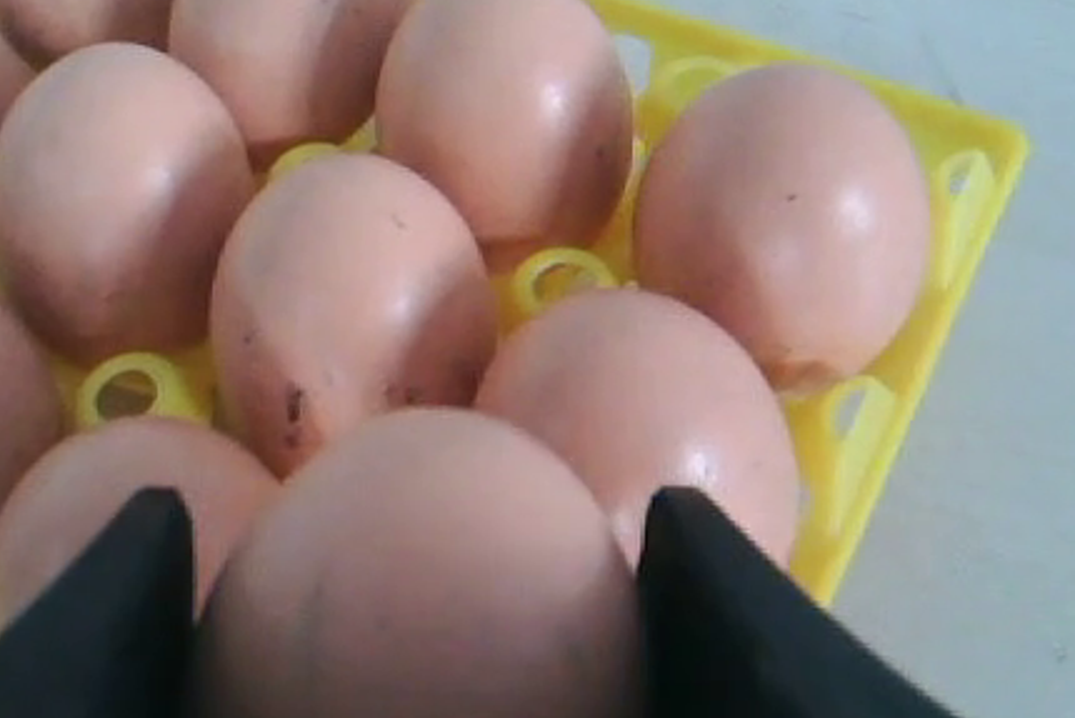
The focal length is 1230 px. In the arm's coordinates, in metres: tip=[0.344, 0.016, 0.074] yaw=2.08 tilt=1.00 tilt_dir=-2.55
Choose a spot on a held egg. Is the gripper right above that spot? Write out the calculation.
Held egg: at (418, 676)
Going straight down, the gripper lands at: (420, 576)
Gap right in the picture ≈ 0.003 m
Gap up in the picture ≈ -0.017 m
Picture right, in the arm's axes = (cos(yaw), sin(yaw)) = (cos(2.08), sin(2.08)) = (-0.487, 0.873)
Picture up, in the arm's axes = (-sin(yaw), cos(yaw)) = (-0.873, -0.487)
Move = gap right × picture right + gap up × picture up = 0.003 × (-0.487, 0.873) + (-0.017) × (-0.873, -0.487) = (0.013, 0.011) m
Goal = tip + move = (0.344, 0.016) + (0.013, 0.011) = (0.357, 0.027) m
Distance to move = √(0.013² + 0.011²) = 0.017 m
Lined up (within 0.02 m)? 0.017 < 0.02, so yes
